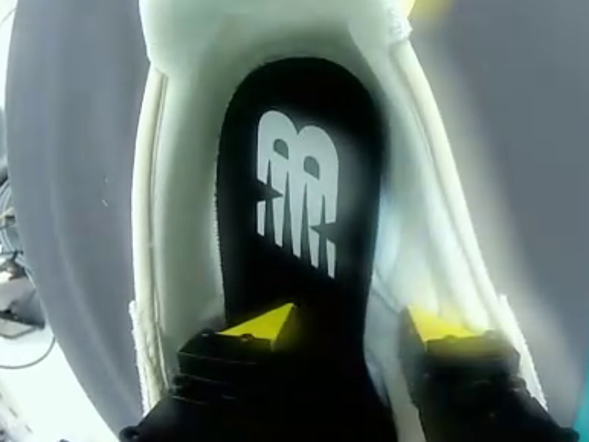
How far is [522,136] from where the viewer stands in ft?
0.454

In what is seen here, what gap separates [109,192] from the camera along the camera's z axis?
0.158 meters

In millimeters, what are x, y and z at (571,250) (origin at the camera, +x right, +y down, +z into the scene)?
(171, 24, 147)

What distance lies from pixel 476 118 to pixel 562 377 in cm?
21.2

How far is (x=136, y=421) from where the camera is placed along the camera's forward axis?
0.615ft

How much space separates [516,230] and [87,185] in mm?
244

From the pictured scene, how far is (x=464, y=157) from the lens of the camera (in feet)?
0.471

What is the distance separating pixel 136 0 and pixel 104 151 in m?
0.090

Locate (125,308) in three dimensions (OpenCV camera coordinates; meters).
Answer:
(-0.102, 0.053, 0.169)

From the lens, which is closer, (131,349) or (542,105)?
(542,105)

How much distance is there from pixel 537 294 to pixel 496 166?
0.088 metres

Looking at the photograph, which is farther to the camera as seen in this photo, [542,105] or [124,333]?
[124,333]

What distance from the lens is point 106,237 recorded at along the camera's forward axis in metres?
0.163

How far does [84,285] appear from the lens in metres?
0.170

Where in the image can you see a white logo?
(296, 189)

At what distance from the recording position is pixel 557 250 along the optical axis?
0.147m

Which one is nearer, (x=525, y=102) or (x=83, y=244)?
(x=525, y=102)

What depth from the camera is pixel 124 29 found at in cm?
14.4
